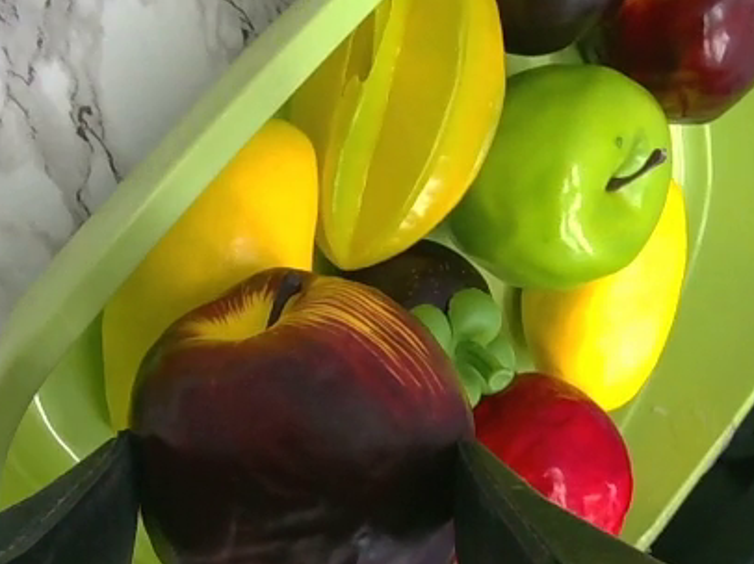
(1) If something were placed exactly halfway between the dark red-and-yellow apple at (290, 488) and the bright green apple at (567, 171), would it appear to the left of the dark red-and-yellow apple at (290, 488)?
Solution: no
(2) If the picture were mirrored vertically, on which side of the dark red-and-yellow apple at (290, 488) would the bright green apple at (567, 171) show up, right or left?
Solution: right
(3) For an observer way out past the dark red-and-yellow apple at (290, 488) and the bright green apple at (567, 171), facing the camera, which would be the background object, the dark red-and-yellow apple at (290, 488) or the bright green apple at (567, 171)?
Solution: the dark red-and-yellow apple
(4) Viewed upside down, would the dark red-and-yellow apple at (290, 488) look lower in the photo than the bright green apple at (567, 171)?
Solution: no
